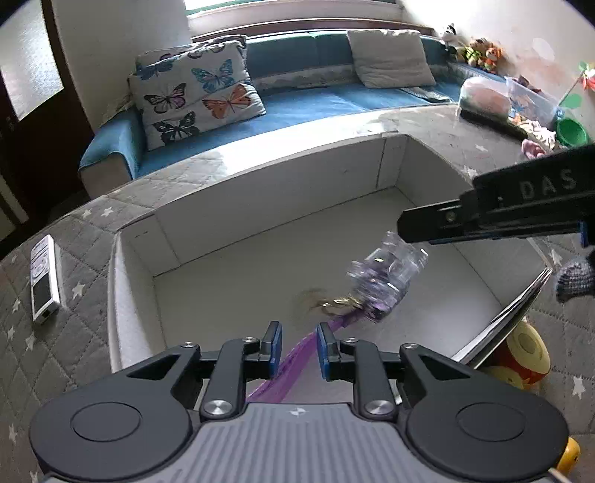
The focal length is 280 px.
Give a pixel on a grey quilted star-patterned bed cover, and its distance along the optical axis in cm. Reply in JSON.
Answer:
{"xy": [74, 305], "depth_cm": 22.6}

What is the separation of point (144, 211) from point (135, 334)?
21.5cm

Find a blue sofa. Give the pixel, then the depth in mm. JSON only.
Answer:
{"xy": [305, 104], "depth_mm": 1274}

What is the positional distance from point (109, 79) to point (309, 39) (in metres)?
1.231

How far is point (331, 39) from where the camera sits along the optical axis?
1.315m

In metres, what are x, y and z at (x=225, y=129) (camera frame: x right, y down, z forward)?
(-0.341, -0.613, 1.142)

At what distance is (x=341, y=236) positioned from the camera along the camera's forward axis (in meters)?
0.246

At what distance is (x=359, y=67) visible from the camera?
4.806 ft

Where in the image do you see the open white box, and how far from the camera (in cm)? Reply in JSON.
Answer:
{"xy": [260, 193], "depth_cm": 22.1}

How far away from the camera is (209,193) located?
198 millimetres

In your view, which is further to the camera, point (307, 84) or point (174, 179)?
point (307, 84)

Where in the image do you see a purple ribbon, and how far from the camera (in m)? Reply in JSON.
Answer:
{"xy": [294, 357], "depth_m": 0.180}

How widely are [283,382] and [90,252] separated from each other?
285mm

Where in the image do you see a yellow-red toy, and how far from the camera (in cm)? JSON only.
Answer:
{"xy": [524, 357], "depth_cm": 14.1}

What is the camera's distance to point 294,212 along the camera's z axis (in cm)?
25.3

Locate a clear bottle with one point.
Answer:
[387,279]

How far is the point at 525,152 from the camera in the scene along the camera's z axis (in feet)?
1.150

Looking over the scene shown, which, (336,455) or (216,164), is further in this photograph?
(216,164)

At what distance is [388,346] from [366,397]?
0.127 metres

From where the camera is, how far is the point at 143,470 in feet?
0.115

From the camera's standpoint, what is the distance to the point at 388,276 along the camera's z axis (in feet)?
0.582

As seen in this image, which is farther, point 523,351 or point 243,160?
point 243,160

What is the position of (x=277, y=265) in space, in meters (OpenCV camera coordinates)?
(-0.019, 0.003, 0.231)
